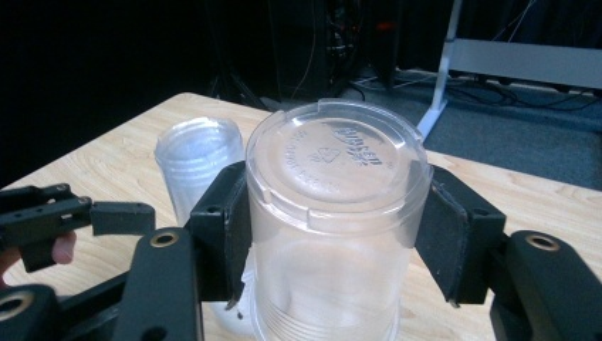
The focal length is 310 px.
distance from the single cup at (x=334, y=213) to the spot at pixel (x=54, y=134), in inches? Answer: About 52 inches
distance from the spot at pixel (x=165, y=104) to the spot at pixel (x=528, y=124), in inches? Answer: About 67 inches
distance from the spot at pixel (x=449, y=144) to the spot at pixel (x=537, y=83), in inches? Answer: About 33 inches
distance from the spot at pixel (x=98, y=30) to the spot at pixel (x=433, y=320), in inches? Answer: About 52 inches
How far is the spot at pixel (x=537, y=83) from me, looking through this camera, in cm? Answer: About 178 centimeters
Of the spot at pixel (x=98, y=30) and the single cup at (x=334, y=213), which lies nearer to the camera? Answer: The single cup at (x=334, y=213)
